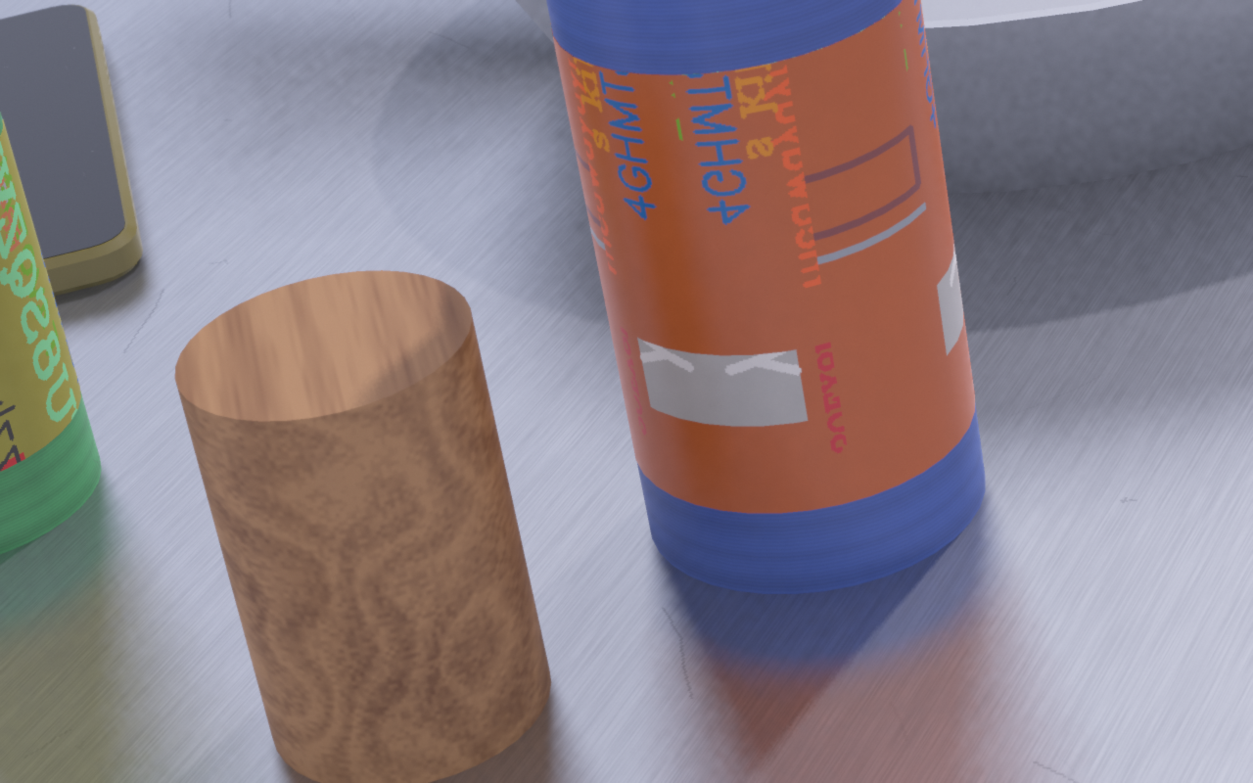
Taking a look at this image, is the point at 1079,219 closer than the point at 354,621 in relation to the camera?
No

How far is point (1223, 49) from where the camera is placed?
0.59m

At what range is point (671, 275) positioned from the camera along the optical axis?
19.29 inches

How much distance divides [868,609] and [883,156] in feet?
0.23

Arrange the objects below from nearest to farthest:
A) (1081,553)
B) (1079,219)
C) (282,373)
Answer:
(282,373) → (1081,553) → (1079,219)

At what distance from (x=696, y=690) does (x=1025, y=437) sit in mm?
82

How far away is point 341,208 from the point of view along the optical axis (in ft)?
2.18

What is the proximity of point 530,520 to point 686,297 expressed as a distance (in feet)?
0.23

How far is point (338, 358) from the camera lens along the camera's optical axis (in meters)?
0.47

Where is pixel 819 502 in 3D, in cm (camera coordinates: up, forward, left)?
(-1.7, 50.4, -3.0)

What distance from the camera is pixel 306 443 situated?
457 mm

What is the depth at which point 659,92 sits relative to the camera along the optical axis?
1.554ft

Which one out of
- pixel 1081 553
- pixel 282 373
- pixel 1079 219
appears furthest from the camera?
pixel 1079 219

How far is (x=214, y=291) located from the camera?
64.1cm

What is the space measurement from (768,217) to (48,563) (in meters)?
0.15

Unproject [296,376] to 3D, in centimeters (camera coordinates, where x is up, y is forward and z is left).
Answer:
(0.2, 46.6, 4.7)

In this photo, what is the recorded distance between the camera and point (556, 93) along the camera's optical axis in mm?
696

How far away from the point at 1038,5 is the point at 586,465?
0.18 metres

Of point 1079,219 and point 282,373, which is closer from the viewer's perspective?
point 282,373

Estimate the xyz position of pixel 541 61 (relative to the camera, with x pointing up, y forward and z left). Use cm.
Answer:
(7.1, 71.2, 1.8)

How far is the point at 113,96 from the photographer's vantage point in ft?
2.40
